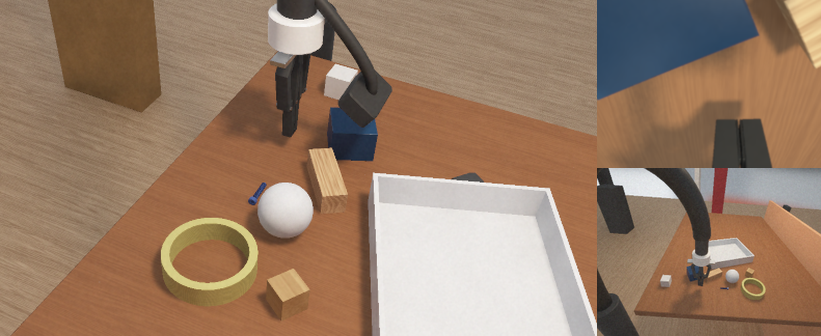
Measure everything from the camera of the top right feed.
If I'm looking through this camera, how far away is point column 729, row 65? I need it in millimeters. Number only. 100
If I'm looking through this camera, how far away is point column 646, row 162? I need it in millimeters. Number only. 161
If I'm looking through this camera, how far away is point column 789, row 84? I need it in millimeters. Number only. 107
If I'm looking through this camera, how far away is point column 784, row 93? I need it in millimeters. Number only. 110
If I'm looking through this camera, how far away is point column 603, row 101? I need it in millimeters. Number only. 119
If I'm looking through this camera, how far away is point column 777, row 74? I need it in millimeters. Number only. 103
